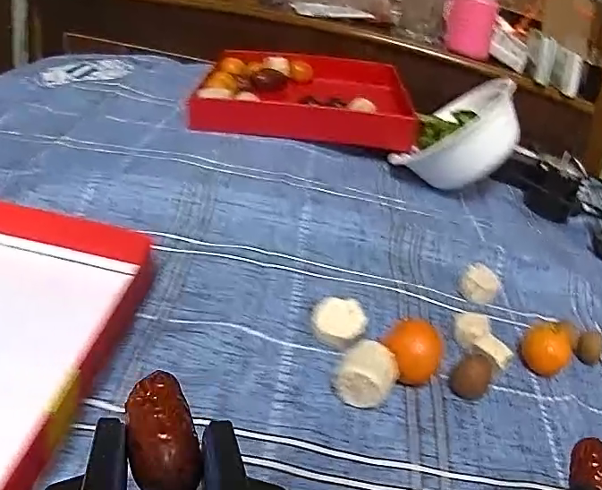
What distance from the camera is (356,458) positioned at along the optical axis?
9.10 inches

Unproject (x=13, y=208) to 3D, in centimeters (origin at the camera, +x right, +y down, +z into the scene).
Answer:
(-17.0, -2.5, 29.8)

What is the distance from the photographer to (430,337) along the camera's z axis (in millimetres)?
274

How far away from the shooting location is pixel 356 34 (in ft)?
2.809

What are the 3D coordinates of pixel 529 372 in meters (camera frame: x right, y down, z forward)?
(0.144, 0.072, 0.312)

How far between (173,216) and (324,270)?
110 mm

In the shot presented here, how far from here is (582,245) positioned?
0.504 m

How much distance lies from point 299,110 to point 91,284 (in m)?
0.309

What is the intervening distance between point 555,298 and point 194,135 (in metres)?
0.357

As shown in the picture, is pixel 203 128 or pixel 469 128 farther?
pixel 203 128

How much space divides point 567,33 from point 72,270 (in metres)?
0.969

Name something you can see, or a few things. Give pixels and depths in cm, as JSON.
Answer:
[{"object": "red date", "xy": [163, 447], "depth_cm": 10.5}]

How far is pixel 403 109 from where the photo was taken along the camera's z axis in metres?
0.610

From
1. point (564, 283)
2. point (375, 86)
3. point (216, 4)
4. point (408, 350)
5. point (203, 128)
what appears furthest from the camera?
point (216, 4)

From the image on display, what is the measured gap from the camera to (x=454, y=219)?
0.480 meters

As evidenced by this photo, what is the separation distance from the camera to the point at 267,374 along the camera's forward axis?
0.857ft

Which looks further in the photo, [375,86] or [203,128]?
[375,86]

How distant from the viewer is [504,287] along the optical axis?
1.291ft
